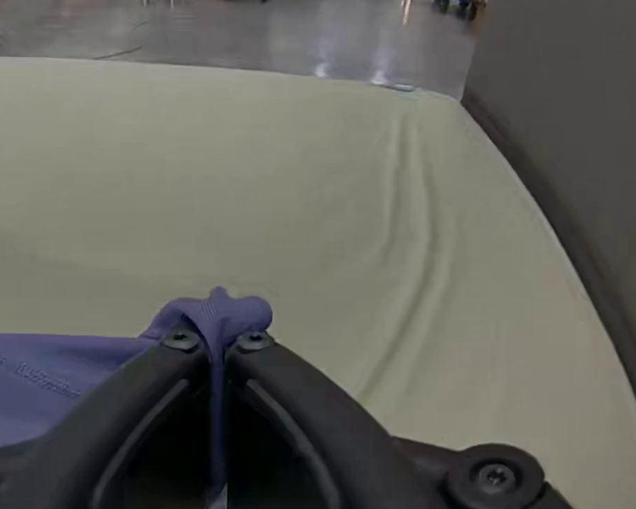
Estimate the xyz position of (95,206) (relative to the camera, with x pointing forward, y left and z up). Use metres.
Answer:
(0.553, 0.349, 0.064)

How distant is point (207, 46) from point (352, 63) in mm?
1024

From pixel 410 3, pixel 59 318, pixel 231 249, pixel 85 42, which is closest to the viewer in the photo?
pixel 59 318

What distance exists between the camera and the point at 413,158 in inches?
32.15

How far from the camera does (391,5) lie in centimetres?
426.0

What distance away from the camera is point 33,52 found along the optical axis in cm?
187.8

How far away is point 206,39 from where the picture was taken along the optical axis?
95.14 inches

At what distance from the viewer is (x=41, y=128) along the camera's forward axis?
648mm

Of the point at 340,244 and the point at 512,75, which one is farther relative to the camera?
the point at 512,75

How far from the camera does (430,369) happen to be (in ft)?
1.634

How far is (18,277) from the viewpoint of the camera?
43.4 centimetres

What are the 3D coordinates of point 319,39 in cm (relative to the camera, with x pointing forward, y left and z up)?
(277.3, -7.2, 163.9)

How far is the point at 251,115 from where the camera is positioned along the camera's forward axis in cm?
82.9

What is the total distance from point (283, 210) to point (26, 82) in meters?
0.791

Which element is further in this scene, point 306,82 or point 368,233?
point 306,82

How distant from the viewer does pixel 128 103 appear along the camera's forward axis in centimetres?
77.4

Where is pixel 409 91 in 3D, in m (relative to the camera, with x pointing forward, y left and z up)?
(1.064, -0.279, 0.446)

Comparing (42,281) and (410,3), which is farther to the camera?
(410,3)

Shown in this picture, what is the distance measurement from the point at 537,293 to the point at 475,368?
20.1 centimetres

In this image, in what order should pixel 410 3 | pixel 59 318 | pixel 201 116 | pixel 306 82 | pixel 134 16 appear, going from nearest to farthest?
pixel 59 318 < pixel 201 116 < pixel 306 82 < pixel 134 16 < pixel 410 3

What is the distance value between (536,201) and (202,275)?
27.33 inches

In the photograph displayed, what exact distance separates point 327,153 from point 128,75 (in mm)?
578

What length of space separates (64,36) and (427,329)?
300.5cm
